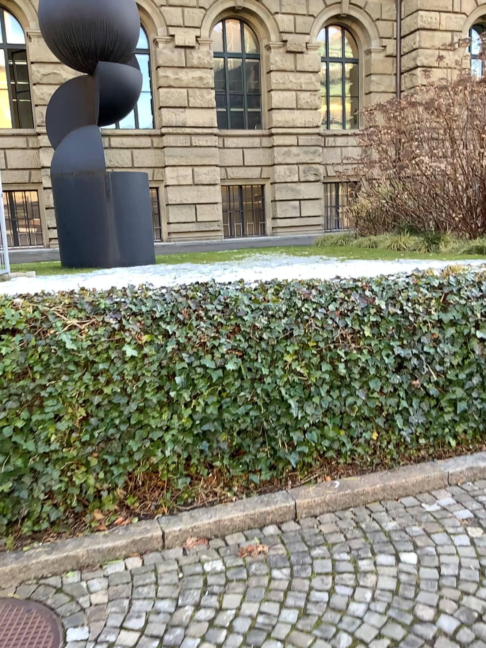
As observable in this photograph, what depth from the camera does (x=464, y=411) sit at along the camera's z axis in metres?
3.75

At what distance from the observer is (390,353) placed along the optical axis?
11.9 feet

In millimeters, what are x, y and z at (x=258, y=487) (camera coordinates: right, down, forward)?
(90, 939, 3333)

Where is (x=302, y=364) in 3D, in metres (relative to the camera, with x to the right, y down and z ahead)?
(0.35, 0.24, 3.41)

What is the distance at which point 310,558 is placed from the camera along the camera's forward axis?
9.12ft

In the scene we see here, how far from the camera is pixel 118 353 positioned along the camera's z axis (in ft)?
9.98

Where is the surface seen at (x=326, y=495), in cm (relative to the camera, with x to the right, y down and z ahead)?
(48, 97, 329)

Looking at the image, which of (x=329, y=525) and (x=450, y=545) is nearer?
(x=450, y=545)

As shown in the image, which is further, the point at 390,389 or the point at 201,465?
the point at 390,389

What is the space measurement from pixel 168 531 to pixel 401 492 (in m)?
1.35

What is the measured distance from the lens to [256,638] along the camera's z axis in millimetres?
2290

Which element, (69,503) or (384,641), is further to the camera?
(69,503)

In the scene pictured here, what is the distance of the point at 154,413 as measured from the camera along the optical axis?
122 inches

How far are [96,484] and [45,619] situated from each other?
72 cm

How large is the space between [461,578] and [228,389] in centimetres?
146

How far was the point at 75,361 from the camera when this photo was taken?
9.74 ft

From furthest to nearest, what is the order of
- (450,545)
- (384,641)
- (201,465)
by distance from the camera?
(201,465), (450,545), (384,641)

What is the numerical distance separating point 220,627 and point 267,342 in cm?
151

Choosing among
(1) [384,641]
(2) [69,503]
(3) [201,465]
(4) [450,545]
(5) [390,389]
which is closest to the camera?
(1) [384,641]

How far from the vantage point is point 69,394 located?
9.70 ft

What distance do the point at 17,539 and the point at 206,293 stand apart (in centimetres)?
167

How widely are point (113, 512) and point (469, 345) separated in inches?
95.8

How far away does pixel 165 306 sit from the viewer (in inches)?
128
